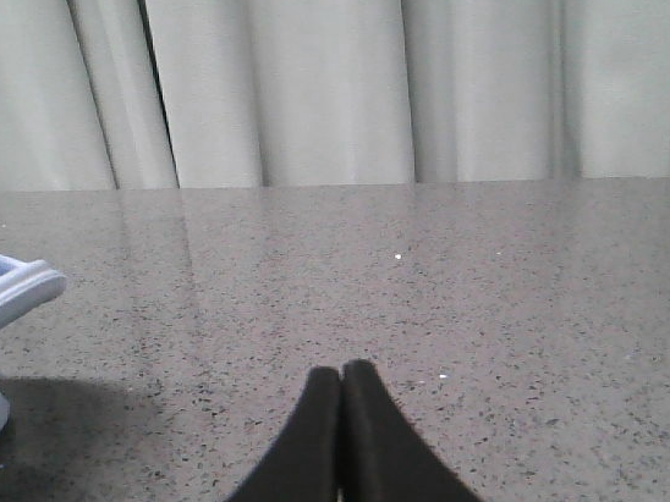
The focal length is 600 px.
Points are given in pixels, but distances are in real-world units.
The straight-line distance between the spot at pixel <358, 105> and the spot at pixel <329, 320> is 30.9 centimeters.
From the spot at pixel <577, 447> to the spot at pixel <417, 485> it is 19.4 centimeters.
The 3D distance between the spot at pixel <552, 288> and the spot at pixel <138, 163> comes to 47.8 centimeters.
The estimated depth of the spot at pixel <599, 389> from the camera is 27.4 centimeters.
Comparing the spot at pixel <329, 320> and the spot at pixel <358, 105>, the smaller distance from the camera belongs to the spot at pixel <329, 320>.
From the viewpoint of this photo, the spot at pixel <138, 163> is 67.1 centimeters away.
